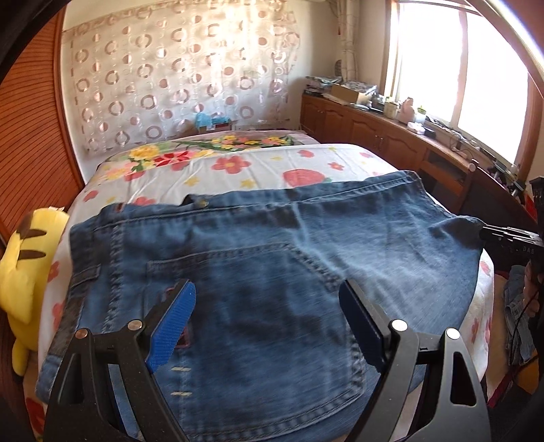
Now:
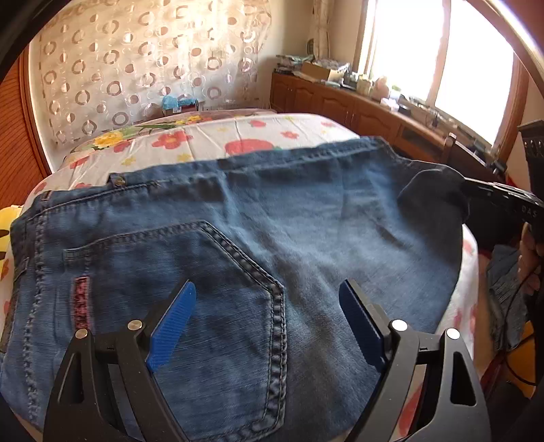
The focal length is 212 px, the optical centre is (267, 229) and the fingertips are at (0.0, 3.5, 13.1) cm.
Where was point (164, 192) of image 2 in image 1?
[246, 216]
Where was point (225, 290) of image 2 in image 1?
[313, 295]
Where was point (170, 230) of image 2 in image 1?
[261, 249]
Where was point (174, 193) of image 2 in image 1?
[254, 217]
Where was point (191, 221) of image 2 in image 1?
[278, 242]
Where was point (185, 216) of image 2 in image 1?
[269, 238]
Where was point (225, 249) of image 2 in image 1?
[309, 264]
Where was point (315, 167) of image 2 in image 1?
[364, 199]
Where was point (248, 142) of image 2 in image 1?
[302, 172]
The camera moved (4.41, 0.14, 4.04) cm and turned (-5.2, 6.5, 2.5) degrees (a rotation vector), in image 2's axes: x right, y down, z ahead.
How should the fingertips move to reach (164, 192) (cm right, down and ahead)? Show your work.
In image 1: (246, 216)
Lens distortion: too large to triangulate
Estimated depth: about 16.8 cm
Right of the camera: about -9.0 cm
Down from the camera: about -3.2 cm
From the fingertips = (right, down, depth) - fingertips = (-9.0, -3.2, 16.8) - (0.0, 3.5, 13.1) = (-9.0, -6.7, 3.7) cm
If I closed now, would that point be between the fingertips? no
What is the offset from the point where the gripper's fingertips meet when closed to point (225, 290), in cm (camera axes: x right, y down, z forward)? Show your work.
In image 1: (313, 295)
Lens distortion: too large to triangulate
Estimated depth: about 12.1 cm
Right of the camera: about -2.5 cm
Down from the camera: about 3.7 cm
From the fingertips = (right, down, depth) - fingertips = (-2.5, 3.7, 12.1) - (0.0, 3.5, 13.1) = (-2.5, 0.2, -1.0) cm
If I closed now, would that point be between the fingertips? maybe
